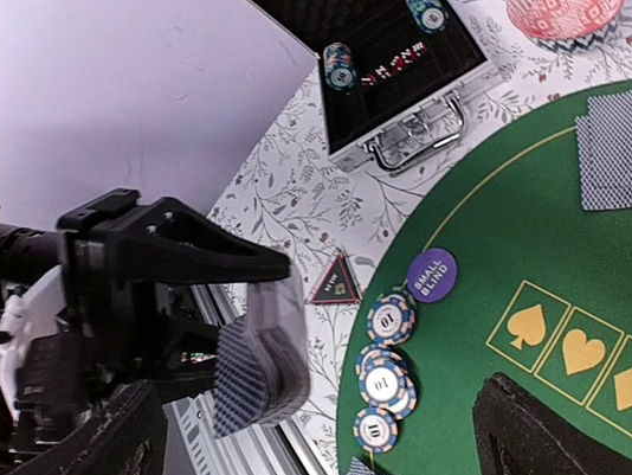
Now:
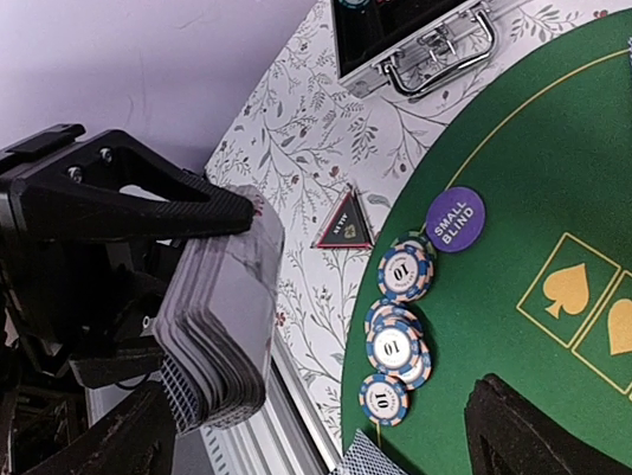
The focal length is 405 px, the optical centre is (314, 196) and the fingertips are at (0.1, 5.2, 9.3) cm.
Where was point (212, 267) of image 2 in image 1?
[271, 300]
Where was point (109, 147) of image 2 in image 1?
[171, 211]
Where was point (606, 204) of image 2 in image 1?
[557, 255]
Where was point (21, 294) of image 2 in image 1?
[100, 325]
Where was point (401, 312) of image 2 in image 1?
[388, 354]
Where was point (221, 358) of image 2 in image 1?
[286, 361]
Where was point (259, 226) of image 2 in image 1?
[291, 276]
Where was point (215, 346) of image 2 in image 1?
[283, 352]
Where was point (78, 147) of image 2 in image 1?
[148, 209]
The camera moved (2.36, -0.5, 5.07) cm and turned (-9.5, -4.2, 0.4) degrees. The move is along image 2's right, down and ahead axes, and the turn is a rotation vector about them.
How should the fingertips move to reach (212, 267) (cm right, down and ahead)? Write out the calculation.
In image 1: (271, 300)
Lens distortion: small
With the camera's turn undone = (271, 300) rotated by (9.5, 4.2, -0.4) degrees = (302, 231)
Parallax in x = 302 - 212 = 90 px
Pixels from centre = 302 - 314 = -12 px
Depth = (focal length * move right - pixels from centre * move ahead) / parallax = (405 * 2.36 - (-12) * 5.07) / 90 = (955.8 - (-60.84)) / 90 = 1016.64 / 90 = 11.3 cm
Right of the camera = (x - centre x) * depth / focal length = (212 - 314) * 11.3 / 405 = -2.8 cm
Down from the camera = (y - centre y) * depth / focal length = (267 - 196) * 11.3 / 405 = 2.0 cm
From the fingertips = (right, down, depth) - fingertips = (-2.8, 2.0, 11.3) - (0.1, 5.2, 9.3) = (-2.9, -3.2, 2.0) cm
Between the fingers? no
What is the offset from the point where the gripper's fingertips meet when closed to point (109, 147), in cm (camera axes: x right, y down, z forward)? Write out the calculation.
In image 1: (171, 211)
Lens distortion: too large to triangulate
Depth by eye ≈ 14.4 cm
Right of the camera ≈ -8.0 cm
Down from the camera ≈ -1.9 cm
From the fingertips = (right, down, depth) - fingertips = (-8.0, -1.9, 14.4) - (0.1, 5.2, 9.3) = (-8.1, -7.1, 5.1) cm
Between the fingers? no
